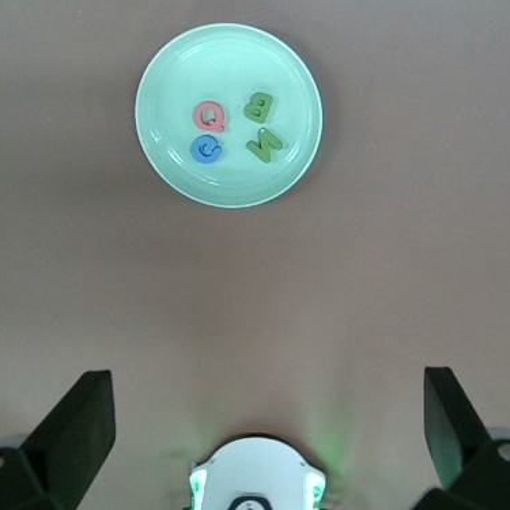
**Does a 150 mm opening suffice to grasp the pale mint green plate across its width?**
nope

